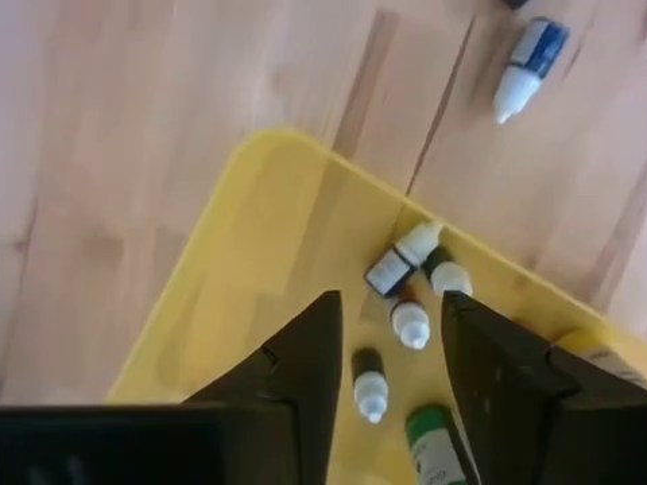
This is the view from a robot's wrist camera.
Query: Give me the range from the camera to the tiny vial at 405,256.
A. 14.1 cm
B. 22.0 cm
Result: B
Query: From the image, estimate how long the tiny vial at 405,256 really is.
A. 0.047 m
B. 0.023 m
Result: A
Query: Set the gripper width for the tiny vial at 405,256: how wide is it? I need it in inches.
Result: 0.7 in
